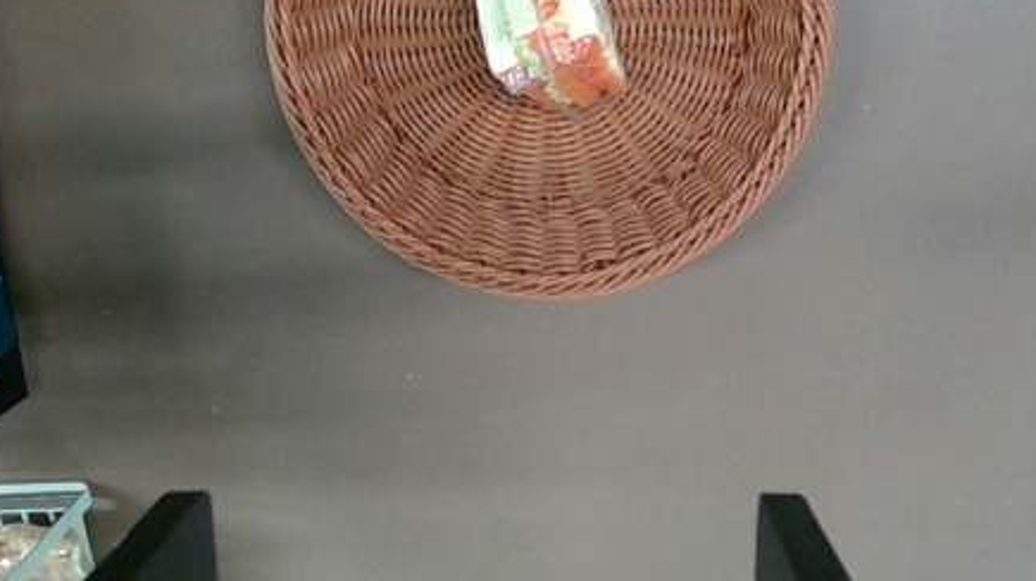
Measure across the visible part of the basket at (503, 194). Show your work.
Real size ≈ 28.9 cm
Edge pixels: (267, 9), (829, 9)
Size in the image = 829 - 267 = 562 px
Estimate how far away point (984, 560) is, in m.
0.62
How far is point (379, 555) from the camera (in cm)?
64.8
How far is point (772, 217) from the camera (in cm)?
55.8
